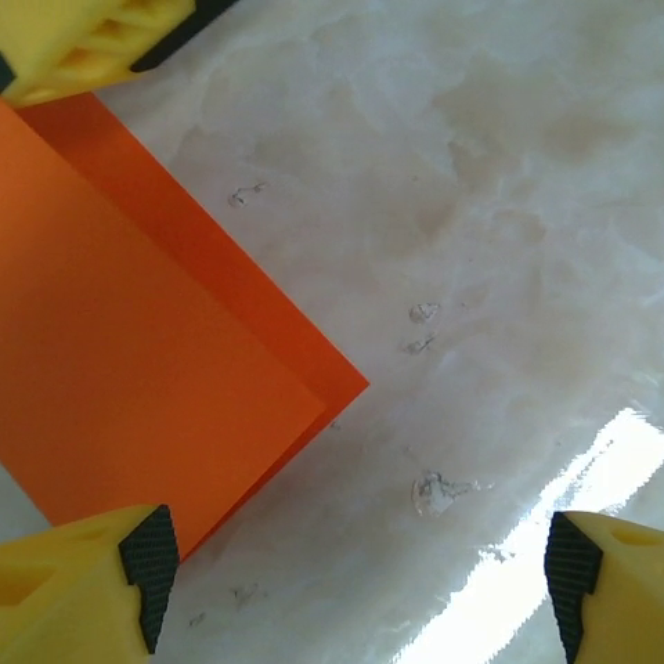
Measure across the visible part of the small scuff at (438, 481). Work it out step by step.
Physical size: about 1.2 cm
Edges: (431, 470), (451, 503)
Size in pixels = sqrt((451 - 431)^2 + (503 - 470)^2) = 39 px
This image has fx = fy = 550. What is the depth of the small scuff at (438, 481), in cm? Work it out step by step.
Depth = focal length * physical size / size in pixels = 550 * 1.2 / 39 = 16.9 cm
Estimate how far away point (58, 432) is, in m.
0.152
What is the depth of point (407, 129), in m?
0.188
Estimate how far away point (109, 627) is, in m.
0.072
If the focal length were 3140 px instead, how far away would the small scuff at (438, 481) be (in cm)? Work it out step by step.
Depth = focal length * physical size / size in pixels = 3140 * 1.2 / 39 = 96.6 cm
